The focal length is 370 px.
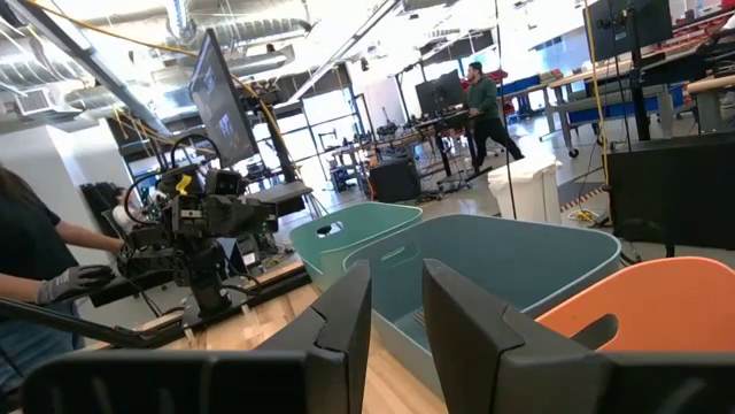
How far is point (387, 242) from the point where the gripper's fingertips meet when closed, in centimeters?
40.4

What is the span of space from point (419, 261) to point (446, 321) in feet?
1.462

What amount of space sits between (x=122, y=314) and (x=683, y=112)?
14.595 feet

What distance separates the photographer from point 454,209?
12.966 feet

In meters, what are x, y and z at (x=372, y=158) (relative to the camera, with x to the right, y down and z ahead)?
(0.113, -0.704, 5.170)

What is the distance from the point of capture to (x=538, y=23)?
4667 mm

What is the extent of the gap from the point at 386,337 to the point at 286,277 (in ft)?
1.422

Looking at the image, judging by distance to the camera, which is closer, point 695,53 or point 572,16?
point 695,53

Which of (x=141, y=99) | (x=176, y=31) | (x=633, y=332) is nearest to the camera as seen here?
(x=633, y=332)

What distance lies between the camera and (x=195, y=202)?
0.579 metres

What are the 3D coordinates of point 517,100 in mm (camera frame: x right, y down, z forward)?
(2182, -1545, 5290)

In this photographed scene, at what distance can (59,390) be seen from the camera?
0.036m

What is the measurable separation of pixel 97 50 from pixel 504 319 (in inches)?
156.96

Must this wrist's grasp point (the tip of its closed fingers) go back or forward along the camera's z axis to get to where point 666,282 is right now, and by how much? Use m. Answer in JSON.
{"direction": "forward", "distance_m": 0.151}

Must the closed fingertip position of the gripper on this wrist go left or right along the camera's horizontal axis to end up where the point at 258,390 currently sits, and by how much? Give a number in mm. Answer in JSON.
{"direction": "left", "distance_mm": 21}

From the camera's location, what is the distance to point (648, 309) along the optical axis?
0.261m

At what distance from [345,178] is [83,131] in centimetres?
372.6

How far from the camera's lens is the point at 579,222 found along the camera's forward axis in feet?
8.816

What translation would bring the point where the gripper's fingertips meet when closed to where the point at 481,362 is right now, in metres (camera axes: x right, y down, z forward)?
(0.012, 0.010, -0.039)

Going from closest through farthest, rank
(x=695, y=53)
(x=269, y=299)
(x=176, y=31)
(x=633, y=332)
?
(x=633, y=332), (x=269, y=299), (x=695, y=53), (x=176, y=31)

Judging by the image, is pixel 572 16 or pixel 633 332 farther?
pixel 572 16

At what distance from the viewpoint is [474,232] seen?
494mm

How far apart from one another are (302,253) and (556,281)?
488mm

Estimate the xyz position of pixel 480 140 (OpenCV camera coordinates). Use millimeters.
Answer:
(1397, -819, 4474)

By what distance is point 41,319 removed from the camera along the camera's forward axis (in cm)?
60.0

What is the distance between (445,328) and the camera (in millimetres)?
89

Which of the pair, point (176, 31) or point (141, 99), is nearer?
point (176, 31)
